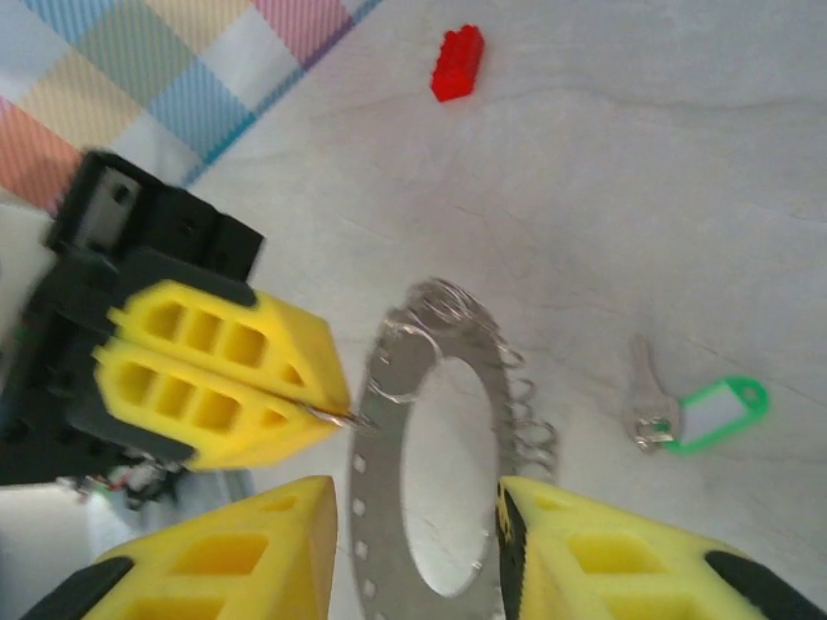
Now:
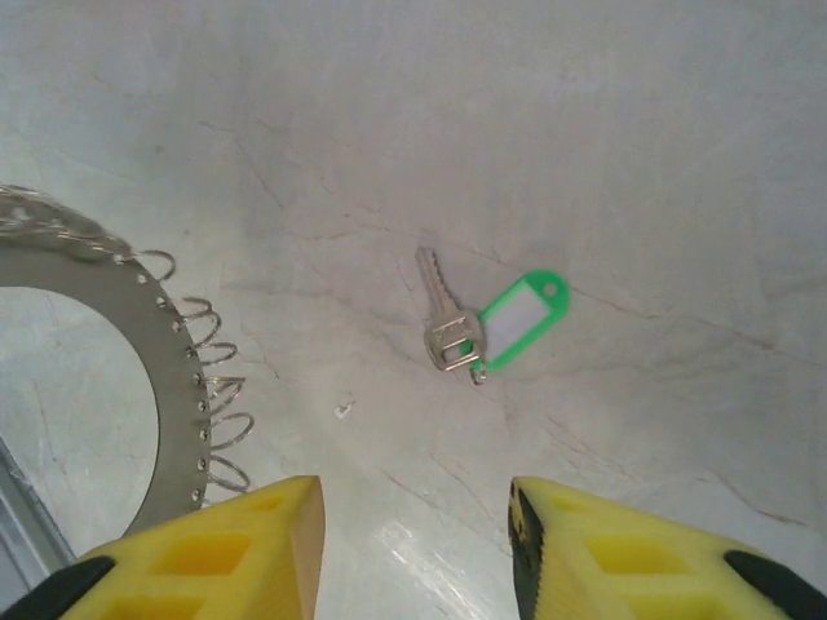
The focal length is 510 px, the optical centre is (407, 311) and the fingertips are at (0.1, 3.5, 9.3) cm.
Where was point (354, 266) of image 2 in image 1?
[573, 335]
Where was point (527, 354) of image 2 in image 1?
[727, 442]
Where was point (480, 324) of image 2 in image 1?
[679, 411]
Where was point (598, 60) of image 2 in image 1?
out of view
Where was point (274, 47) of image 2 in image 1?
[529, 162]
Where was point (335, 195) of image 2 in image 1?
[565, 276]
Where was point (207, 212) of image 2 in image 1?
[447, 271]
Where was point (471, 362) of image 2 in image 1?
[664, 442]
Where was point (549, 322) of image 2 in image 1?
[748, 420]
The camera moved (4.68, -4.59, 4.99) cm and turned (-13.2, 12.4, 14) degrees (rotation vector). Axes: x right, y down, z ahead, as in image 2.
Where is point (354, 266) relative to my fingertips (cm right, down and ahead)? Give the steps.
Same point in image 1: (573, 335)
Lens distortion: small
Corrected for the turn = (573, 335) rotated by (13.2, -12.4, -14) degrees = (447, 192)
Parallax in x = 447 - 354 = 93 px
Pixels from centre = 447 - 407 = 40 px
Depth = (focal length × move right - pixels from centre × move ahead) / parallax = (510 × 4.68 - 40 × 4.99) / 93 = (2386.8 - 199.6) / 93 = 2187.2 / 93 = 23.5 cm
Right of the camera = (x - centre x) × depth / focal length = (354 - 407) × 23.5 / 510 = -2.4 cm
Down from the camera = (y - centre y) × depth / focal length = (266 - 311) × 23.5 / 510 = -2.1 cm
Offset = (right, down, depth) - fingertips = (-2.4, -2.1, 23.5) - (0.1, 3.5, 9.3) = (-2.5, -5.6, 14.2) cm
Between the fingers? no
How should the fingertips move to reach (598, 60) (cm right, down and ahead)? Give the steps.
Same point in image 1: out of view, so can't triangulate
Depth ≈ 20.2 cm
Right of the camera ≈ 7.7 cm
Down from the camera ≈ -10.1 cm
Offset = (right, down, depth) - fingertips = (7.7, -10.1, 20.2) - (0.1, 3.5, 9.3) = (7.6, -13.6, 10.9) cm
Between the fingers? no
